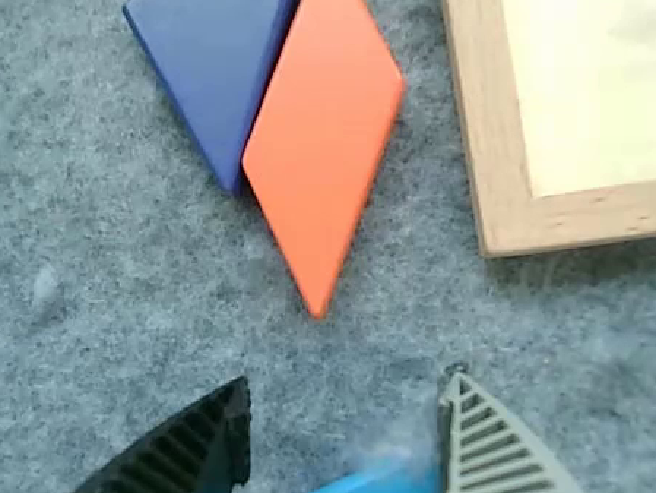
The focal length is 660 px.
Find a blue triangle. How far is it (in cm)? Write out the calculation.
Pixel: (209, 24)
Edge pixels: (133, 29), (271, 72)
Size in pixels = √((271 − 133)² + (72 − 29)²) = 145 px
Real size ≈ 3.0 cm
Depth = focal length × real size / size in pixels = 660 × 3.0 / 145 = 13.7 cm
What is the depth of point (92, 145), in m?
0.142
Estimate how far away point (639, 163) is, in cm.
12.1
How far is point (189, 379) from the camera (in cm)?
13.5
